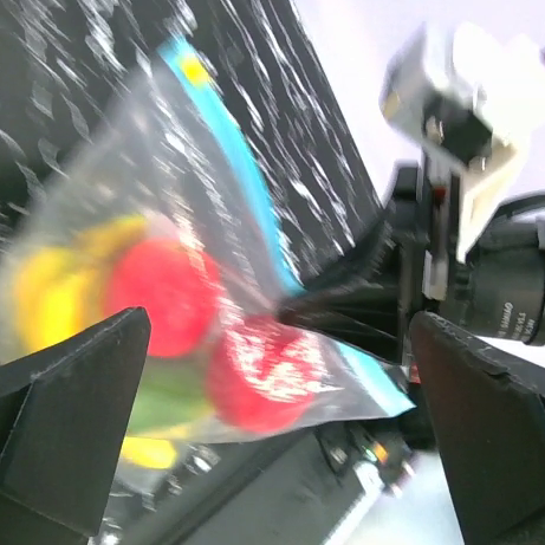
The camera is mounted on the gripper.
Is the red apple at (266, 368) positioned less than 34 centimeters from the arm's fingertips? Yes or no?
yes
